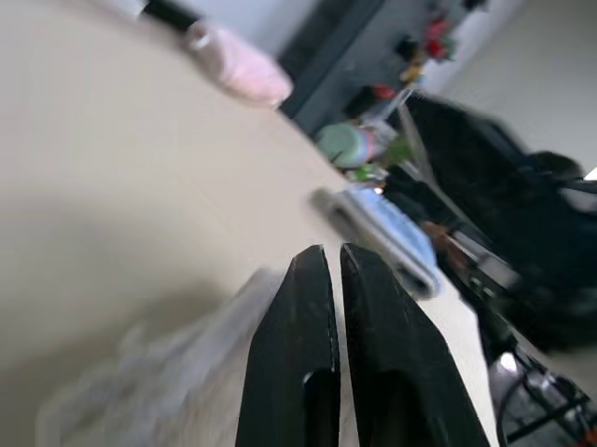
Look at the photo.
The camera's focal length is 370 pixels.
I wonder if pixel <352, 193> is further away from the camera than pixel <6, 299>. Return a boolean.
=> true
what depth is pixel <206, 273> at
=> 21.7 cm
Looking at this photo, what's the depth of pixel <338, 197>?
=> 45.1 cm
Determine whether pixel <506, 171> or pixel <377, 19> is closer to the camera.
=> pixel <506, 171>
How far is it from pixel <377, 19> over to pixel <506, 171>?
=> 108.2 cm
